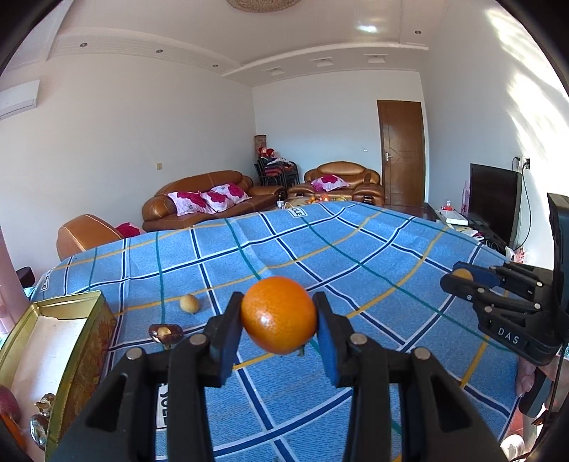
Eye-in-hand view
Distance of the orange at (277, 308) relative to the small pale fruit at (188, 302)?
around 21.4 centimetres

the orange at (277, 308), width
around 3.4 centimetres

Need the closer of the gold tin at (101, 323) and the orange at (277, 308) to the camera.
the orange

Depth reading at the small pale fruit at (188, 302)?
around 26.5 centimetres

